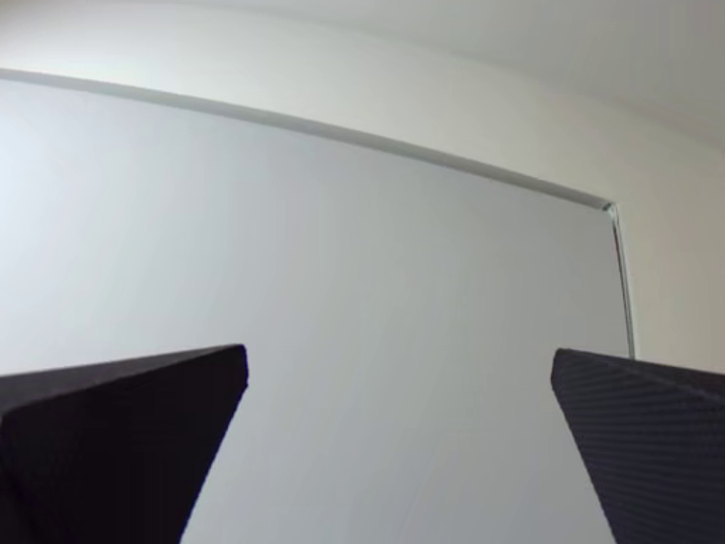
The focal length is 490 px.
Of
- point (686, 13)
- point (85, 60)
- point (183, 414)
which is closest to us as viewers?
point (183, 414)

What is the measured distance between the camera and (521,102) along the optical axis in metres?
1.036

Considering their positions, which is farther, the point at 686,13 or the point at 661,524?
the point at 686,13

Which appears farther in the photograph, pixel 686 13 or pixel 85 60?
pixel 85 60

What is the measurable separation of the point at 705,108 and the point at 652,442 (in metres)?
1.366

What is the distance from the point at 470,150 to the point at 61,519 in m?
0.963

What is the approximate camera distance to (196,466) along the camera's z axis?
84 millimetres

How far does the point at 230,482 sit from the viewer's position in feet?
1.994

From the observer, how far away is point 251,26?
1045mm

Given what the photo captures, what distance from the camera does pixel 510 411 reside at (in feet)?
2.320

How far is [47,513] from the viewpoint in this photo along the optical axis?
47mm

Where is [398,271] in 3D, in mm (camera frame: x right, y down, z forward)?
(59, -1, 797)

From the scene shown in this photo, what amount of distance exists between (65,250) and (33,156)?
0.263m

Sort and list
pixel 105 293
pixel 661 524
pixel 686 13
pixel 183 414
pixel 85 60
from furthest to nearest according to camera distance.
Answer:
1. pixel 85 60
2. pixel 686 13
3. pixel 105 293
4. pixel 183 414
5. pixel 661 524

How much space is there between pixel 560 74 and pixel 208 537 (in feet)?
3.937

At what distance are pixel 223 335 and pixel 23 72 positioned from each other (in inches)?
34.01

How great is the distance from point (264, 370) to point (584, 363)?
64.0cm

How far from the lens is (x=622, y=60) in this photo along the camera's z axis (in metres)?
0.975

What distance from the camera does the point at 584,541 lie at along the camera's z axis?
2.015ft

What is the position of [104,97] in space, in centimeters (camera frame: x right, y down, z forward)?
(-56.9, -36.6, 90.1)

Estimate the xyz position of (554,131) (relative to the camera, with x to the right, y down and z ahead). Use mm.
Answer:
(431, -316, 1007)

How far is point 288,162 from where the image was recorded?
87.3 cm

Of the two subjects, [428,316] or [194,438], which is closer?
[194,438]
